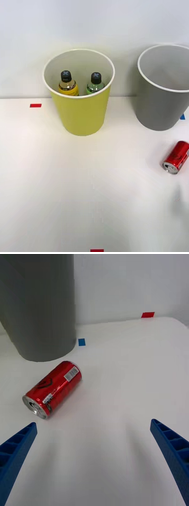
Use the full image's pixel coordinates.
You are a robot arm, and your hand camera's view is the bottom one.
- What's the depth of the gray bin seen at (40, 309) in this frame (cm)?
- About 27.8cm from the camera.
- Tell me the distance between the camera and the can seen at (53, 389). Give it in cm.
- It's about 24.8cm away.
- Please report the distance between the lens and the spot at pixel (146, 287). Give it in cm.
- I'd say 45.5cm.
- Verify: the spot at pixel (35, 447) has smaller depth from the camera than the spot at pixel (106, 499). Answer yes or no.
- No.
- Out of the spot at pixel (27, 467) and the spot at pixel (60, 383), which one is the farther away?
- I'd go with the spot at pixel (60, 383).
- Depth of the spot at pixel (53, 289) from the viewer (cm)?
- About 26.6cm.
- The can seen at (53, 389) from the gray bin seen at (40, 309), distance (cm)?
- They're about 14.9cm apart.
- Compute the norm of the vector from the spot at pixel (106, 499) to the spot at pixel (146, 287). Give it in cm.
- It comes to 52.0cm.
